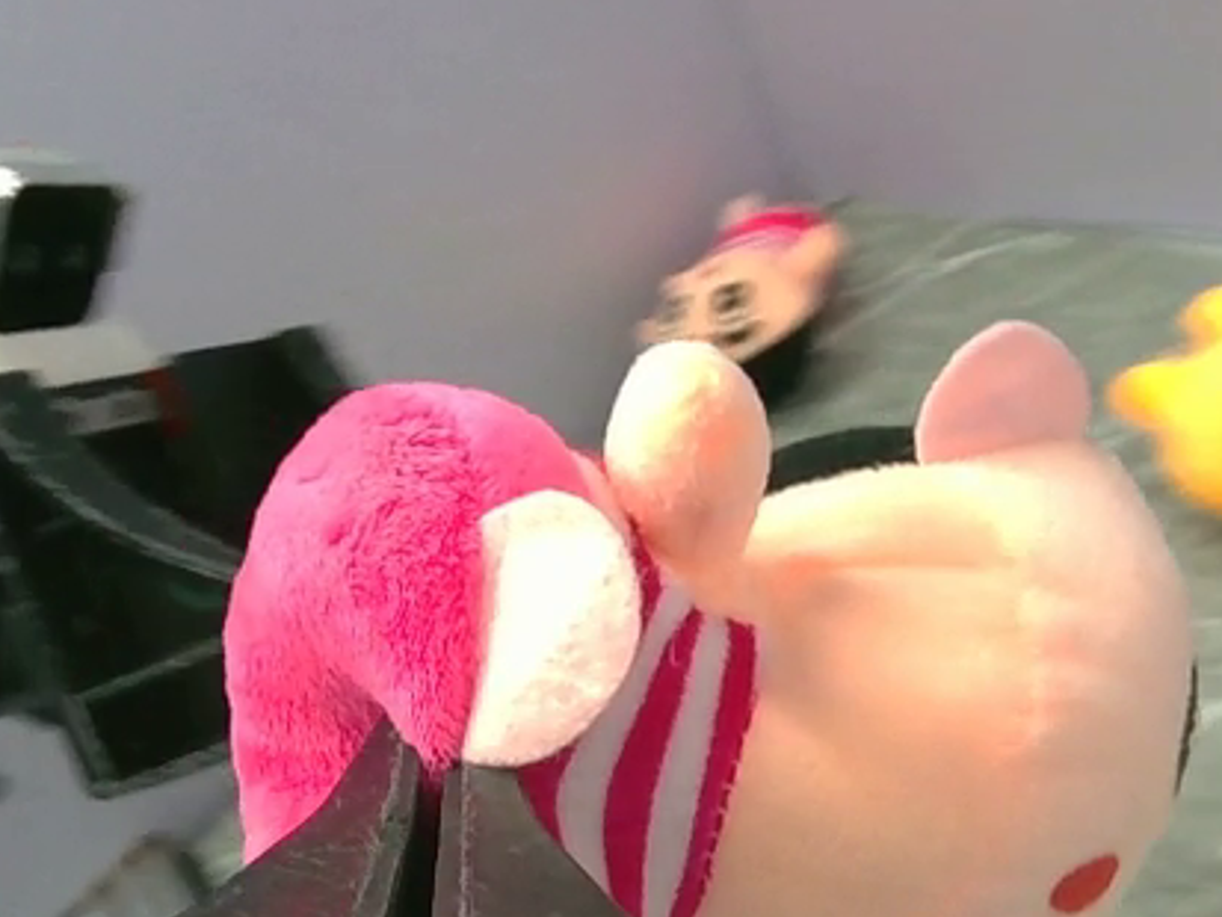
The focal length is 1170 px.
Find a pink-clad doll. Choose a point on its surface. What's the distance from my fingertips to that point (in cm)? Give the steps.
Where the fingertips would meet: pixel (439, 742), depth ≈ 14.9 cm
Pink-clad doll: pixel (856, 708), depth ≈ 16.1 cm
Forward = object depth − fingertip depth = 16.1 − 14.9 = 1.2 cm
Right of the fingertips ≈ 5.7 cm
Down from the fingertips ≈ -0.3 cm
Total distance = √(forward² + right² + down²) = √(1.2² + 5.7² + (-0.3)²) = 5.8 cm
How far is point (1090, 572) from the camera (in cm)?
17.3
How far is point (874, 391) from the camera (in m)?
0.765
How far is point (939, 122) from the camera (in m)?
0.795
